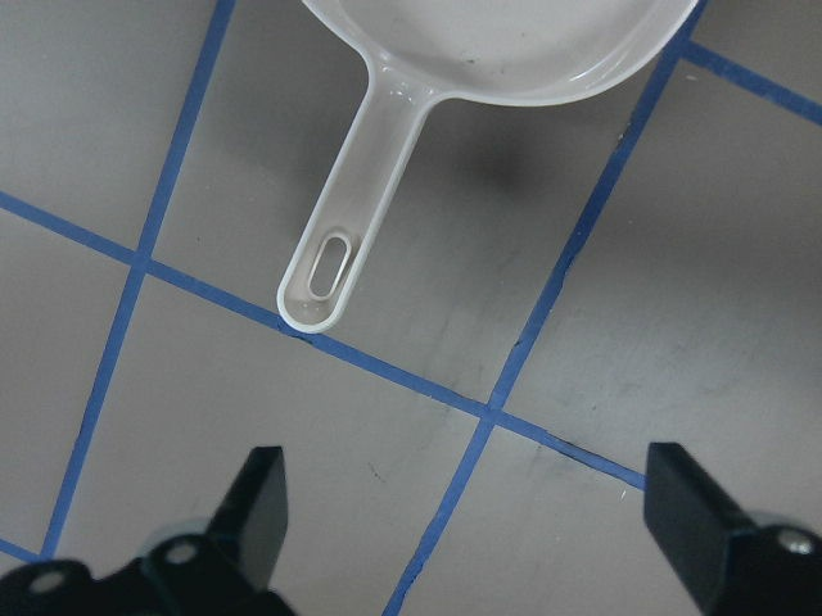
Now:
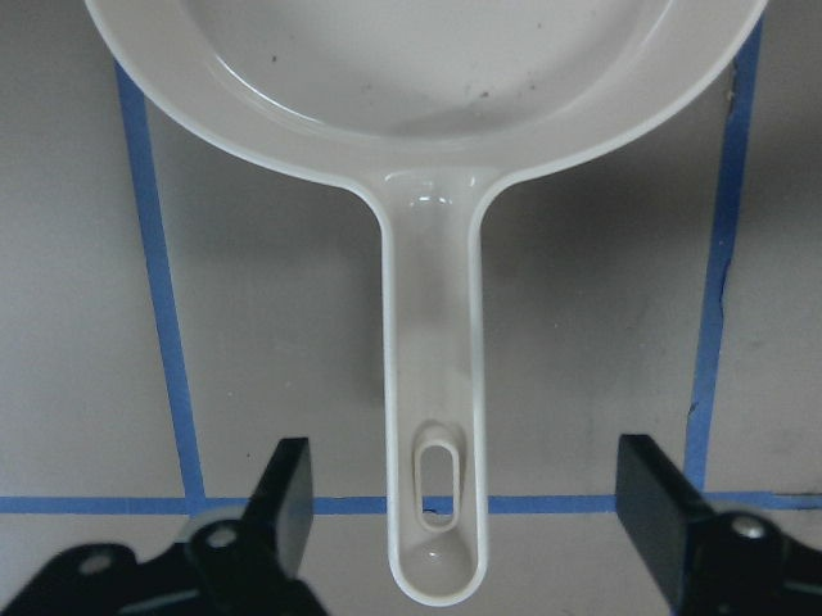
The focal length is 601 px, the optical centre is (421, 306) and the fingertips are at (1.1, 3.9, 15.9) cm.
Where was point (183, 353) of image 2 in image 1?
[189, 142]
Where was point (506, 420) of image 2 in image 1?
[389, 297]
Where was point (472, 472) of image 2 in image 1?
[351, 267]
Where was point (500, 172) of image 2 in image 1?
[452, 92]
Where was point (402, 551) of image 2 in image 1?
[288, 295]
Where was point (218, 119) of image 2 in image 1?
out of view
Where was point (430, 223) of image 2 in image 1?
[397, 108]
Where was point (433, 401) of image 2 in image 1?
[349, 216]
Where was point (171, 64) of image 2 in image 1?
out of view
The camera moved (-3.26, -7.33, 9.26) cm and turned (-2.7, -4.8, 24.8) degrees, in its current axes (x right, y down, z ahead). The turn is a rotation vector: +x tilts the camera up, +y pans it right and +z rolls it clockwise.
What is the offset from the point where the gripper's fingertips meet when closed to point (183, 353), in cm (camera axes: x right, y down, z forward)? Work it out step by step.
In image 1: (189, 142)
Lens distortion: small
Corrected for the turn = (189, 142) rotated by (2.7, 4.8, -24.8) degrees = (190, 218)
Parallax in y = 218 - 353 = -135 px
Pixels from centre = 218 - 306 = -88 px
Depth = (focal length × move down - pixels from centre × move ahead) / parallax = (601 × (-7.33) - (-88) × 9.26) / (-135) = (-4405.33 - (-814.88)) / (-135) = -3590.45 / (-135) = 26.6 cm
Right of the camera = (x - centre x) × depth / focal length = (183 - 421) × 26.6 / 601 = -10.5 cm
Down from the camera = (y - centre y) × depth / focal length = (353 - 306) × 26.6 / 601 = 2.1 cm
Offset = (right, down, depth) - fingertips = (-10.5, 2.1, 26.6) - (1.1, 3.9, 15.9) = (-11.6, -1.8, 10.7) cm
Between the fingers? no
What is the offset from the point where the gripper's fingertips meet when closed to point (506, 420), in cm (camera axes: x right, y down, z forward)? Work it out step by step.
In image 1: (389, 297)
Lens distortion: small
Corrected for the turn = (389, 297) rotated by (2.7, 4.8, -24.8) degrees = (431, 273)
Parallax in y = 273 - 420 = -147 px
Pixels from centre = 273 - 306 = -33 px
Depth = (focal length × move down - pixels from centre × move ahead) / parallax = (601 × (-7.33) - (-33) × 9.26) / (-147) = (-4405.33 - (-305.58)) / (-147) = -4099.75 / (-147) = 27.9 cm
Right of the camera = (x - centre x) × depth / focal length = (506 - 421) × 27.9 / 601 = 3.9 cm
Down from the camera = (y - centre y) × depth / focal length = (420 - 306) × 27.9 / 601 = 5.3 cm
Offset = (right, down, depth) - fingertips = (3.9, 5.3, 27.9) - (1.1, 3.9, 15.9) = (2.8, 1.4, 12.0) cm
Between the fingers? no
